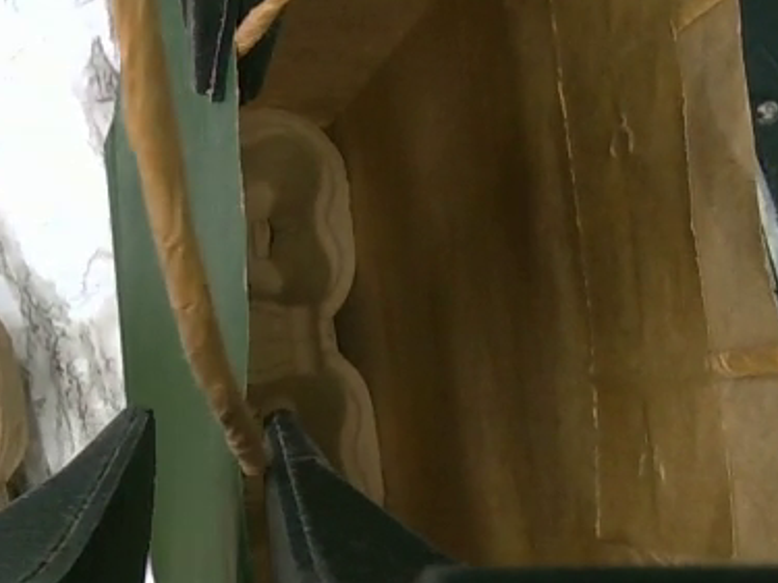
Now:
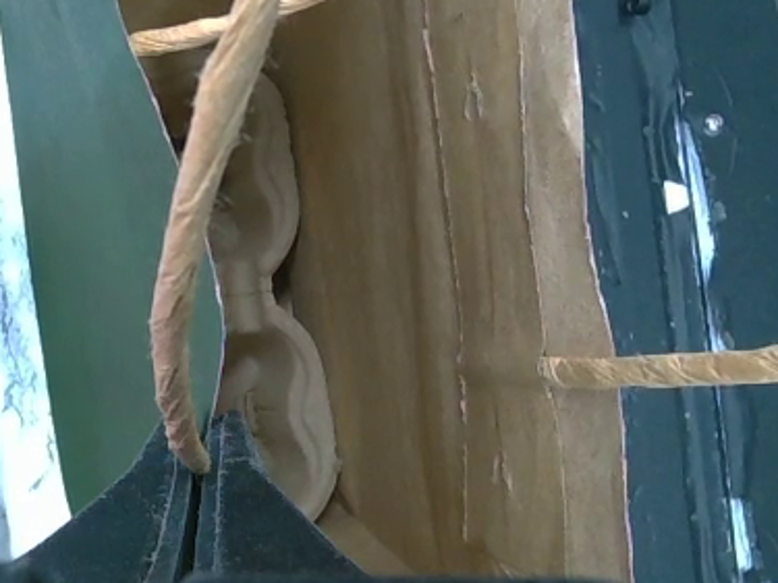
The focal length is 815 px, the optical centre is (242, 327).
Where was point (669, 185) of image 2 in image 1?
hidden
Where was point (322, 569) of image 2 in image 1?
on the gripper
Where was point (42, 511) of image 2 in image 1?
hidden
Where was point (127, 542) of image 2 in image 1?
on the gripper
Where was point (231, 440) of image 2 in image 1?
on the gripper
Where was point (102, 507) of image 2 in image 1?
on the gripper
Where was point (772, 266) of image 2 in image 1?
out of view
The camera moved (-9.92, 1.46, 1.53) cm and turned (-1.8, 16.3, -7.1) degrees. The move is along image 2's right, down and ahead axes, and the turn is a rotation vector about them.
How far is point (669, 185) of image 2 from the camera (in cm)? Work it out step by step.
Same point in image 1: hidden, so can't triangulate
Depth by eye ≈ 41.6 cm
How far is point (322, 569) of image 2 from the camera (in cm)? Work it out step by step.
Same point in image 1: it moves with the camera, so can't triangulate
Depth by eye ≈ 8.0 cm
